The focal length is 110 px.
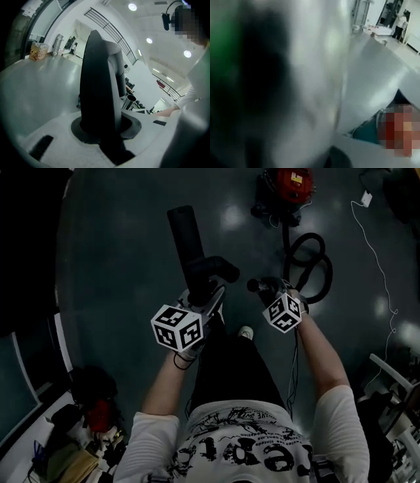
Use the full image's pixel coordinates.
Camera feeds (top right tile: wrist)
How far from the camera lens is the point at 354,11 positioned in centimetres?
268.3

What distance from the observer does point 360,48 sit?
2.34m

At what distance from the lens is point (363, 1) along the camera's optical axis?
257.1cm

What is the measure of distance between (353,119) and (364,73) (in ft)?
2.70

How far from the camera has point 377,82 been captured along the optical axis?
1623 millimetres

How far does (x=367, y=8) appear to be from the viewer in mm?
2827

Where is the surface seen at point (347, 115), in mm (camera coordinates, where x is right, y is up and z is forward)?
(283, -269, 1039)

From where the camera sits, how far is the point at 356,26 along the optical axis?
283.5cm

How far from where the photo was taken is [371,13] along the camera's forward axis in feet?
10.75

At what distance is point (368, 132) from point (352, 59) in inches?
54.06

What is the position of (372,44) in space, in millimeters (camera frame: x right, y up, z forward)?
(1483, 935, 2863)

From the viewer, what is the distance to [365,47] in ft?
8.15
